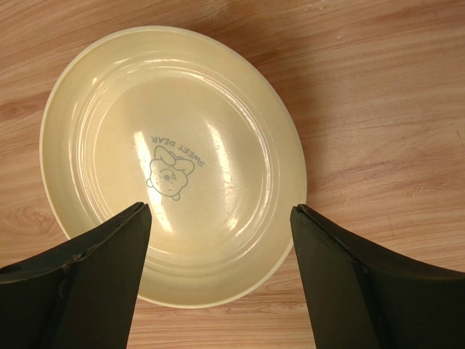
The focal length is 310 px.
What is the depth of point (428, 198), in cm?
21.1
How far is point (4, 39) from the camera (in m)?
0.254
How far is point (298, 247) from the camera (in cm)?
13.3
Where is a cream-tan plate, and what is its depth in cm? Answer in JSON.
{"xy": [168, 131], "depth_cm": 22.5}
